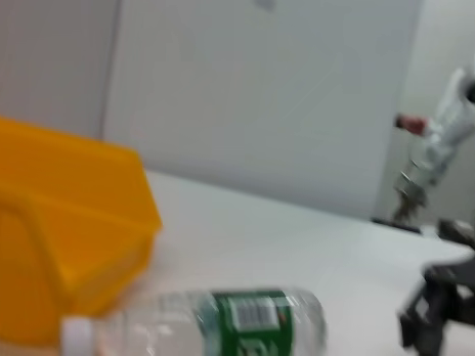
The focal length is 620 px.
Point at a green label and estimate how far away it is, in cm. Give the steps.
Pixel: (255, 320)
Edge pixels: (219, 325), (292, 322)
Apparent size = √((292 − 219)² + (325 − 322)²) = 73 px
Real size ≈ 5.0 cm
Depth = focal length × real size / apparent size = 620 × 5.0 / 73 = 42.5 cm
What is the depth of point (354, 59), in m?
0.824
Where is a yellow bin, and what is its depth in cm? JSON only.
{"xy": [53, 212], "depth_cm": 54.3}
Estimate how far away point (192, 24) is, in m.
0.848
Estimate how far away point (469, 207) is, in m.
2.584
